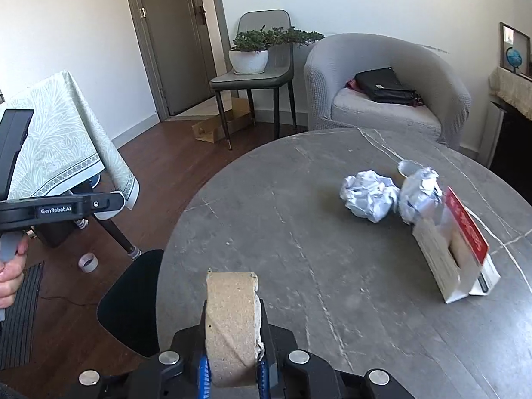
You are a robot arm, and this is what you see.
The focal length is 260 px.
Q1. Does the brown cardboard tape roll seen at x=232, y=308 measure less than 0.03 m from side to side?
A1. yes

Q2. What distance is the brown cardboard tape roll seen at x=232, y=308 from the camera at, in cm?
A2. 9.0 cm

